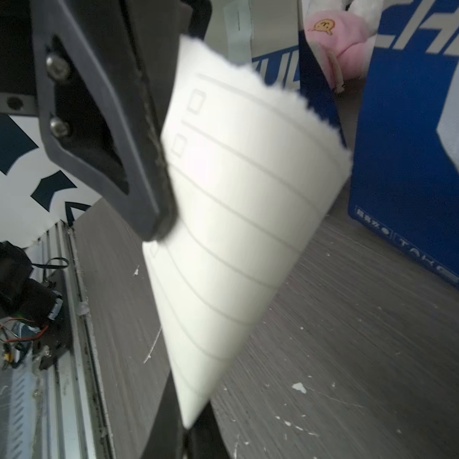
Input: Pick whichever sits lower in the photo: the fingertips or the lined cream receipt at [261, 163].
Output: The fingertips.
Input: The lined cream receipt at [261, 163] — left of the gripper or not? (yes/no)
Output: No.
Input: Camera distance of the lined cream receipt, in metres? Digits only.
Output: 0.050
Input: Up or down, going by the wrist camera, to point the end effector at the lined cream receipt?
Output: up
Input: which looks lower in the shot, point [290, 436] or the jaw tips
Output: Point [290, 436].
